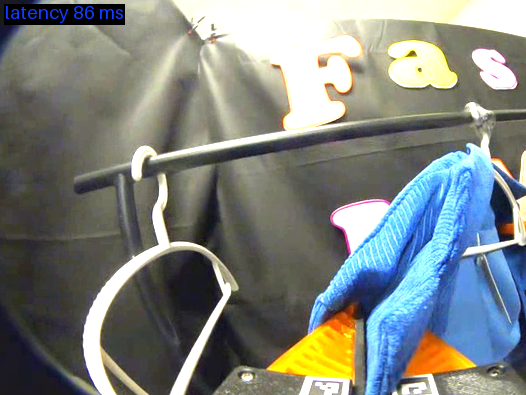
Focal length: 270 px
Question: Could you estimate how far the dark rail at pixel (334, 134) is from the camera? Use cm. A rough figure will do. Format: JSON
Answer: {"result_cm": 18}

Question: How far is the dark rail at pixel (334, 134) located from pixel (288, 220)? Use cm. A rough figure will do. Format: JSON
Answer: {"result_cm": 44}

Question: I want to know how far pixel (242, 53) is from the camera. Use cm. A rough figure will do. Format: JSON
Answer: {"result_cm": 72}

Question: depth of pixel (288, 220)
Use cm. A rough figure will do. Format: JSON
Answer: {"result_cm": 61}

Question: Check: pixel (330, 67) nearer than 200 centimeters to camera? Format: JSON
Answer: {"result": true}

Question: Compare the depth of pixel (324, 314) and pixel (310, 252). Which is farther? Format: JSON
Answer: {"result": "pixel (310, 252)"}

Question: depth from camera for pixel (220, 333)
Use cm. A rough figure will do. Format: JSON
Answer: {"result_cm": 54}

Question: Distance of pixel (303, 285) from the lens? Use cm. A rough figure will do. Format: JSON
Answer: {"result_cm": 58}

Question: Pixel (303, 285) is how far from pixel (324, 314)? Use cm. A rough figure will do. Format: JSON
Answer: {"result_cm": 50}

